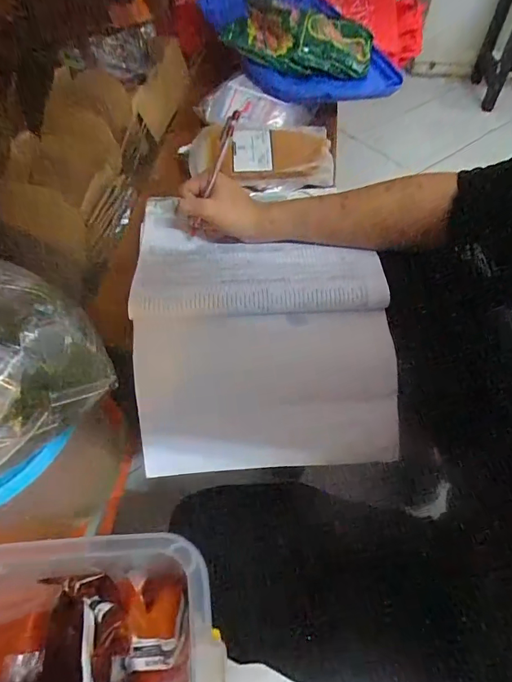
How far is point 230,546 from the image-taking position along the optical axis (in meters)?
0.51

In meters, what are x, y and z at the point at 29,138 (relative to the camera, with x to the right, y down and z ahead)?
(-0.267, -0.239, 0.485)

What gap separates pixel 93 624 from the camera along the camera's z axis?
414 millimetres

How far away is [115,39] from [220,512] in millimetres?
749

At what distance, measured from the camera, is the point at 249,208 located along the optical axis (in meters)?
0.47

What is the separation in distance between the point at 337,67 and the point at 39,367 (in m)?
0.72

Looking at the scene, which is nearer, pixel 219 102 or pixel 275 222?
pixel 275 222

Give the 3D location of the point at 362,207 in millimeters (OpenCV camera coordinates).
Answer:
(121, -152, 467)

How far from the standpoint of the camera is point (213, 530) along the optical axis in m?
0.52

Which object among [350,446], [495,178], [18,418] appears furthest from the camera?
[350,446]

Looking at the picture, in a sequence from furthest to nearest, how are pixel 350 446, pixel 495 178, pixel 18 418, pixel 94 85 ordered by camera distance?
pixel 94 85 → pixel 350 446 → pixel 495 178 → pixel 18 418

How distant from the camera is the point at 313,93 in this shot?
28.05 inches

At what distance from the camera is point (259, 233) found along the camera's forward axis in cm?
49.2

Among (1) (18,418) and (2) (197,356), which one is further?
(2) (197,356)

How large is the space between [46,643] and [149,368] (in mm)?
337

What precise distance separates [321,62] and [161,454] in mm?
709

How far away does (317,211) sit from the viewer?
18.72 inches

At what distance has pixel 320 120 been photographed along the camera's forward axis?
0.74m

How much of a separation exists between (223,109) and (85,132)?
0.994 ft

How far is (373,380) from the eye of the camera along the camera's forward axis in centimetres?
46.9

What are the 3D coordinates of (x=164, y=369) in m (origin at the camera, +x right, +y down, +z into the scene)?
(-0.107, 0.033, 0.482)

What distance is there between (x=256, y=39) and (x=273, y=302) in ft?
1.80

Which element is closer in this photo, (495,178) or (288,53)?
(495,178)
